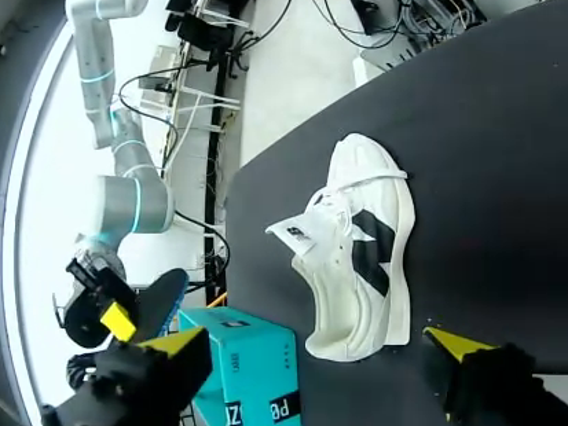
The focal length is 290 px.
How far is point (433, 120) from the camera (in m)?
0.319
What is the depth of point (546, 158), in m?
0.208
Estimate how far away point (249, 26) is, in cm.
303.7
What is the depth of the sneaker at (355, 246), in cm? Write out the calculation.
True size ~ 14.9 cm
Endpoints: (293, 267), (411, 228)
Apparent size = sqrt((411 - 293)**2 + (267 - 228)**2) = 124 px
Depth = focal length * true size / apparent size = 290 * 14.9 / 124 = 34.8 cm
